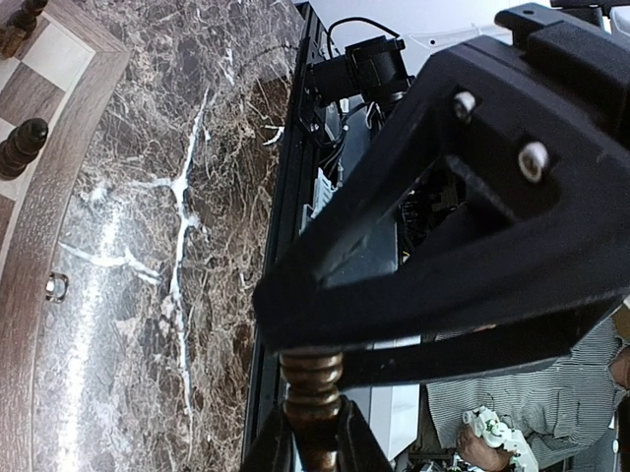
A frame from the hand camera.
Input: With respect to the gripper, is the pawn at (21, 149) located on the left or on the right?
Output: Left
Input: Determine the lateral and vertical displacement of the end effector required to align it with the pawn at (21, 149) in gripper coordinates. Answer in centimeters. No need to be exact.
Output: Left by 10 centimeters and up by 8 centimeters
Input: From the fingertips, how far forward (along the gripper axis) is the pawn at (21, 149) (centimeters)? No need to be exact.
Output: 3 centimeters
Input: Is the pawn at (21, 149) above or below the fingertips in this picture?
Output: Above
